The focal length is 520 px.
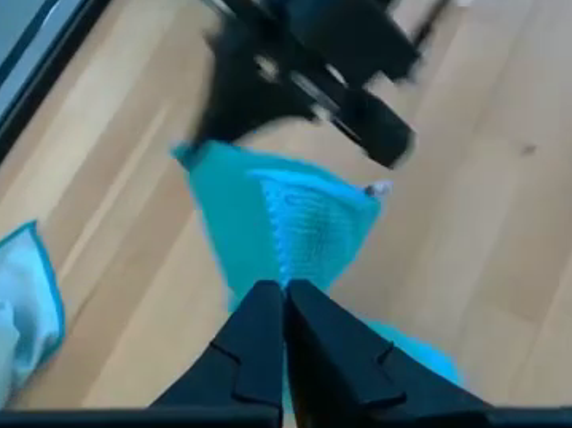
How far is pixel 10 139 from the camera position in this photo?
0.537m

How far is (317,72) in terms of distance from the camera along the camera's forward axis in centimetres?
28.6

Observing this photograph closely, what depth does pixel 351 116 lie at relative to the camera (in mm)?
313

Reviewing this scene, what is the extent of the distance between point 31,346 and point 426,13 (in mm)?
459

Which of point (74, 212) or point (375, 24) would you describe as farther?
point (74, 212)

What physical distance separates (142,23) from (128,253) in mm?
276

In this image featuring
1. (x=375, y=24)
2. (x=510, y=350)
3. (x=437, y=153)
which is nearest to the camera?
(x=375, y=24)

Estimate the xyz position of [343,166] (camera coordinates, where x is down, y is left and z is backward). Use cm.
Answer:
(-4.0, -4.7, -44.4)

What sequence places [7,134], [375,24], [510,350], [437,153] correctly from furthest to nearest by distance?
1. [7,134]
2. [437,153]
3. [510,350]
4. [375,24]

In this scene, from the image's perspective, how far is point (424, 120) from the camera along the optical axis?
0.445m

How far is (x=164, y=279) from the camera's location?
17.26 inches

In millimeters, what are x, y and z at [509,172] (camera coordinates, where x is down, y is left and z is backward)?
(-31, -169, -413)

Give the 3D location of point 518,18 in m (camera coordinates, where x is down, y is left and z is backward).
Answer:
(-0.168, -0.198, -0.465)

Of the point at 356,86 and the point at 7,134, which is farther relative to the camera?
the point at 7,134

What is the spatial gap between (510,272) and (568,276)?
0.036 m

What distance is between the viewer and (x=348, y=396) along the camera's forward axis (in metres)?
0.062

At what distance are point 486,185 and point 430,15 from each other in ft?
0.532

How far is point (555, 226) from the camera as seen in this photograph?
15.34 inches

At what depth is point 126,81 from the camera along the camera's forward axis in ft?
1.769

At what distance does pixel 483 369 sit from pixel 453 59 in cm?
26.0

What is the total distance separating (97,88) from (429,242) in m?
0.377

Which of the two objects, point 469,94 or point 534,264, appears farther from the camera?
point 469,94

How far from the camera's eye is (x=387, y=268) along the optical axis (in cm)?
40.4
